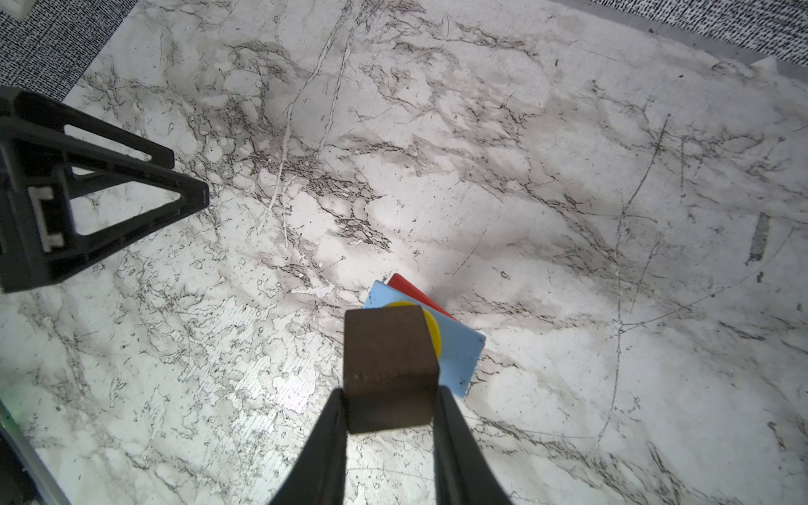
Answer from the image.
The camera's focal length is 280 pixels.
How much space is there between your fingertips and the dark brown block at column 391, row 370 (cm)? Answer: The gap is 1.6 cm.
